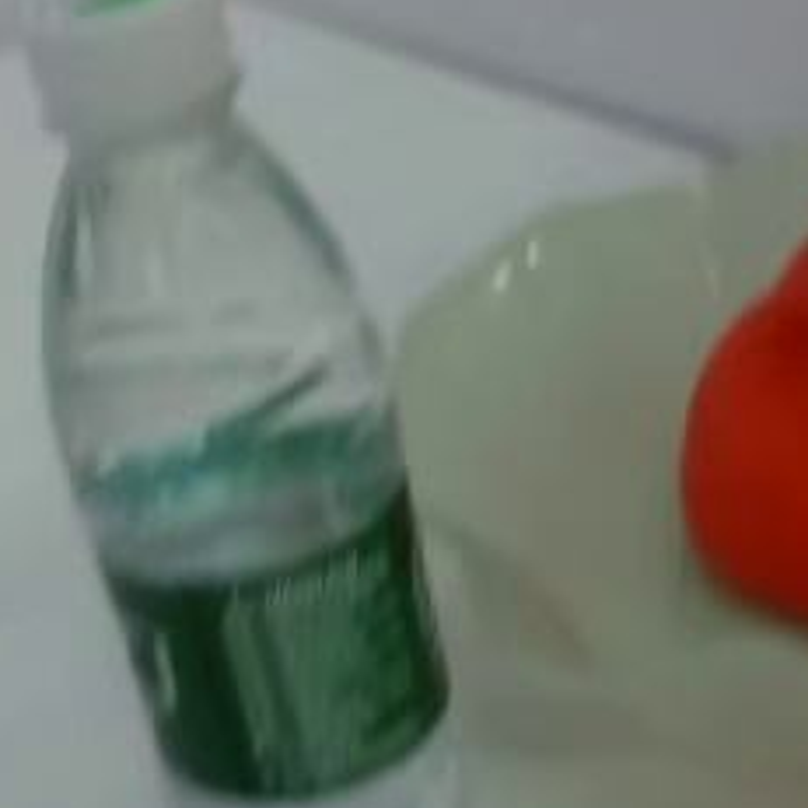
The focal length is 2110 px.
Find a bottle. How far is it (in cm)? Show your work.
Pixel: (218, 397)
Opposite edges: (67, 473), (389, 392)
Size in the image = √((389 − 67)² + (473 − 392)²) = 332 px
Real size ≈ 5.8 cm
Depth = focal length × real size / size in the image = 2110 × 5.8 / 332 = 36.9 cm
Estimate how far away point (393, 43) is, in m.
0.786
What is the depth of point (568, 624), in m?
0.407
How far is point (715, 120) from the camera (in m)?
0.651
